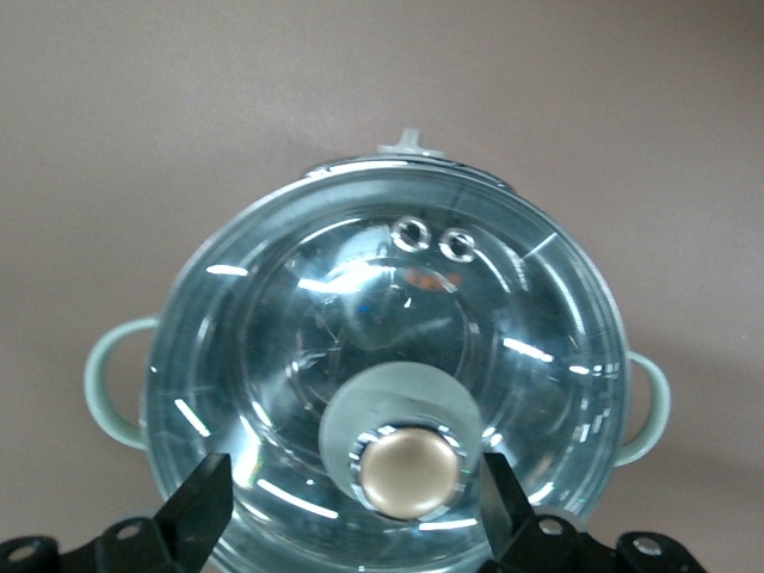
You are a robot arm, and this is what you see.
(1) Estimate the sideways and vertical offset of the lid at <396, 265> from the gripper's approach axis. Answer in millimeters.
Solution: The gripper should go 16 millimeters right and 68 millimeters up.
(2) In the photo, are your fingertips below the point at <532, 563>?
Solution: No.
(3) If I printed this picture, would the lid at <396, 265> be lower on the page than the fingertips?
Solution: No.
